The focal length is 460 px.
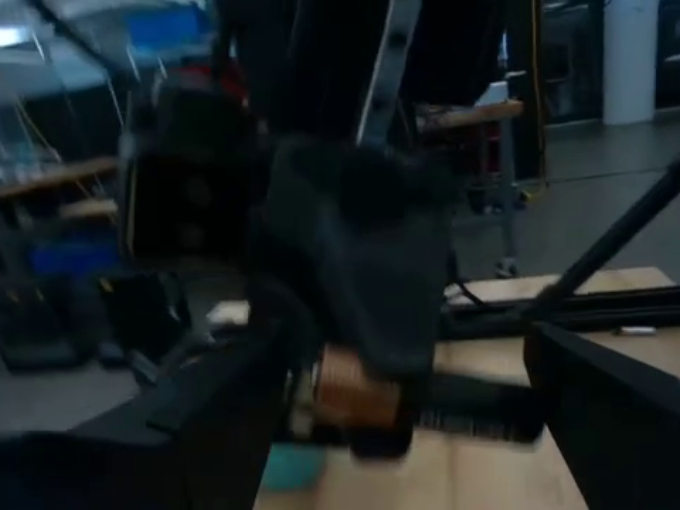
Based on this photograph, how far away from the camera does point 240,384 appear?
77 mm

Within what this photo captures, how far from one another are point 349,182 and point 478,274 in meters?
2.723

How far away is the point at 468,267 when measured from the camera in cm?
281.9

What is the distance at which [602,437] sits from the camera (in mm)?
75

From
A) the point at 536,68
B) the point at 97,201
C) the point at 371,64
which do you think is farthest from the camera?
the point at 536,68

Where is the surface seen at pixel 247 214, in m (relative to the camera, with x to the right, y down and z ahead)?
(-0.036, -0.016, 0.181)

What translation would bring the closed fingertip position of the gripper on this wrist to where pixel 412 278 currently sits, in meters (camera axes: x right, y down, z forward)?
(0.003, -0.014, 0.007)

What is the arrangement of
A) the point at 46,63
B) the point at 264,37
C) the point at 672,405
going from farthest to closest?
1. the point at 46,63
2. the point at 264,37
3. the point at 672,405

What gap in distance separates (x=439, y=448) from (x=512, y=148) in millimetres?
2375

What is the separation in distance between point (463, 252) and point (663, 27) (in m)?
4.009

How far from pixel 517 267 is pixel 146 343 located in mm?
2182

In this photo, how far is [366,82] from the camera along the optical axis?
0.153 metres

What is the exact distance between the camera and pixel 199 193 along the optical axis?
17.1 cm

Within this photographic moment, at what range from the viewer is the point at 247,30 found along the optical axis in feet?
0.696

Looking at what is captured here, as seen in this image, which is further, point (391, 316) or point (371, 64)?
point (371, 64)

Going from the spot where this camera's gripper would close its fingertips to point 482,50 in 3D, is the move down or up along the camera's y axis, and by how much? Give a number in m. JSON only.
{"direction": "up", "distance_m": 0.087}

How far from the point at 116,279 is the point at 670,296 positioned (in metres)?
2.357

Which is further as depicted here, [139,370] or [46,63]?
[46,63]

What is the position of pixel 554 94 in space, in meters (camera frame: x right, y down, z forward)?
(2.537, -1.898, 5.278)

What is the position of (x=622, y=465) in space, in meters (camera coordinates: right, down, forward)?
(0.046, 0.034, 0.071)

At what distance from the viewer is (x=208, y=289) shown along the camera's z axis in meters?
3.326

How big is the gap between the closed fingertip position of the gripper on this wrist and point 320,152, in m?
0.061

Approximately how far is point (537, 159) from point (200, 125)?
4757 mm

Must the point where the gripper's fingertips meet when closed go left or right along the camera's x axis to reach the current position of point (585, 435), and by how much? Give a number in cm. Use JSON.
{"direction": "right", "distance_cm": 2.9}

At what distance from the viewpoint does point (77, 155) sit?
376.6 cm

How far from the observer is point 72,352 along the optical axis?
8.487 ft

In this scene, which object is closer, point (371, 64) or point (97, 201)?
point (371, 64)
